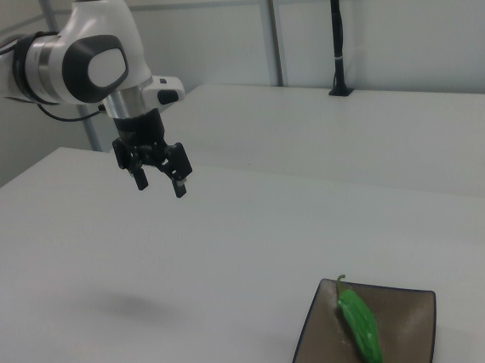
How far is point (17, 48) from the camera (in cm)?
73.4
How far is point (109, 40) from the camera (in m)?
0.74
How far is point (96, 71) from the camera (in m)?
0.71
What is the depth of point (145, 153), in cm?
88.7
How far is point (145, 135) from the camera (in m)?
0.85
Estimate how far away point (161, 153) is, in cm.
88.1
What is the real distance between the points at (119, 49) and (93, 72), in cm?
6.1
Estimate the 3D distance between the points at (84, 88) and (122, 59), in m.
0.08
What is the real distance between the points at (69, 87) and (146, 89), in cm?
14.0
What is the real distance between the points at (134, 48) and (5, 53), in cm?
17.9
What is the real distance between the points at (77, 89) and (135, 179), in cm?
27.6
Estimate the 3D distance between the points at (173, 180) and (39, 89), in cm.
26.4
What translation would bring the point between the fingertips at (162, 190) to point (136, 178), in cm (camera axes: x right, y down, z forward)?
-4.7, -2.4, -0.2
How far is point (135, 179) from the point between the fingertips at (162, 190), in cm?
5.4
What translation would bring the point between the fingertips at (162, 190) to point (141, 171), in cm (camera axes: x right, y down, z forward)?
-4.0, -3.7, 0.7
